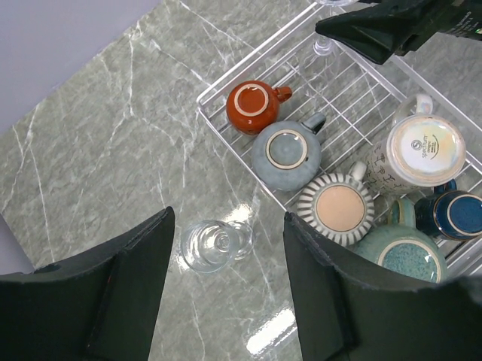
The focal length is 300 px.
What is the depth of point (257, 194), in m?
0.51
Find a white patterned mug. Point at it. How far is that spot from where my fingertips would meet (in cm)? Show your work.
Where the fingertips would meet: pixel (228, 217), depth: about 14.9 cm
White patterned mug: pixel (420, 154), depth: about 33.8 cm
Forward = object depth - fingertip depth = 33.8 - 14.9 = 18.9 cm
Right of the fingertips: about 21.5 cm
Down from the fingertips: about -5.0 cm
Distance = sqrt(forward^2 + right^2 + down^2) = sqrt(18.9^2 + 21.5^2 + (-5.0)^2) = 29.1 cm
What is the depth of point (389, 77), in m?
0.52
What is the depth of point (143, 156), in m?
0.55
